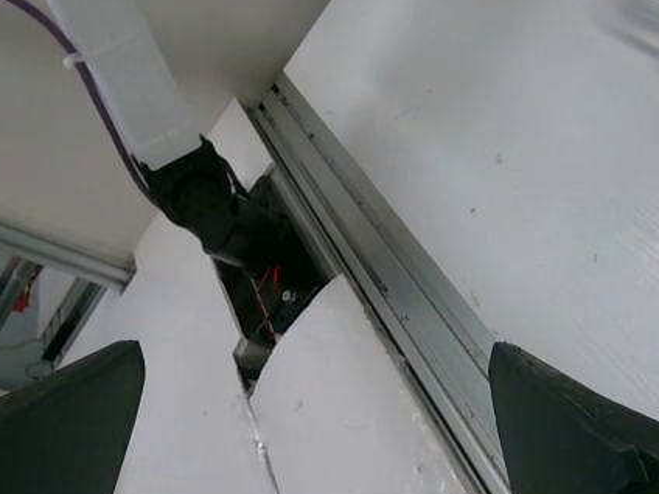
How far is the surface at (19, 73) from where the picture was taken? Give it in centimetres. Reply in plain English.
The z-distance from the camera to the surface at (19, 73) is 70.6 centimetres.
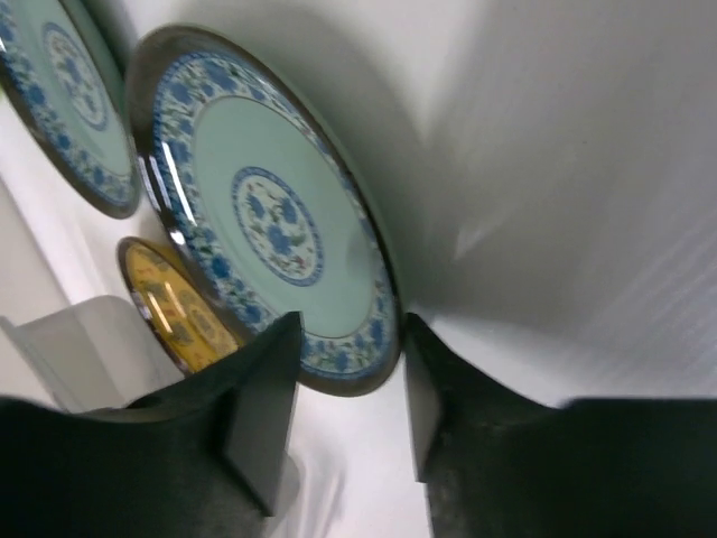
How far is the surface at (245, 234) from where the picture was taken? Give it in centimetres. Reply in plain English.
The z-distance from the camera to the surface at (245, 234) is 19.2 centimetres.
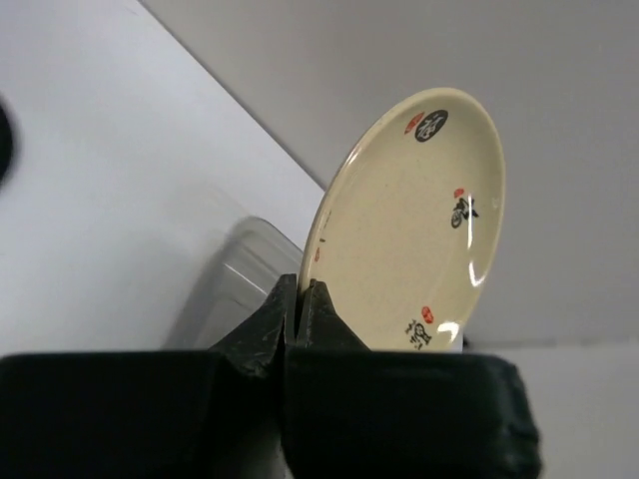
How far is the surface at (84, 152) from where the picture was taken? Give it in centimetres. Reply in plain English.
The z-distance from the camera to the surface at (84, 152) is 40.5 centimetres.
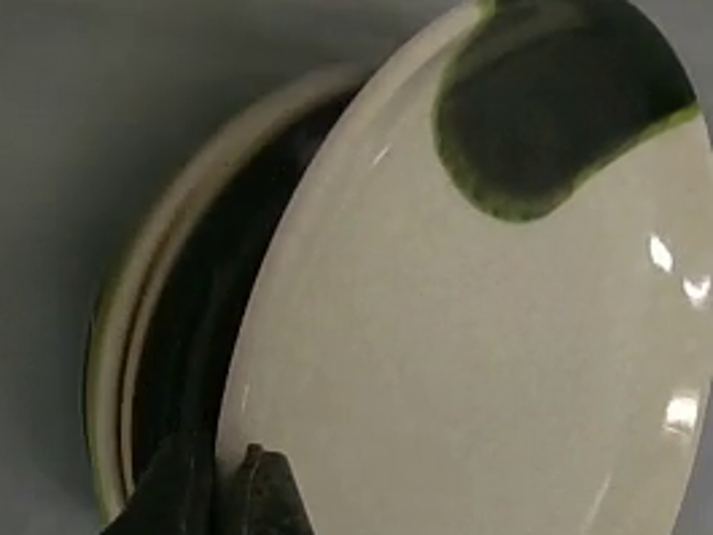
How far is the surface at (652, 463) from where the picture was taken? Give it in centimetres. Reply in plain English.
The z-distance from the camera to the surface at (652, 463) is 22.9 centimetres.
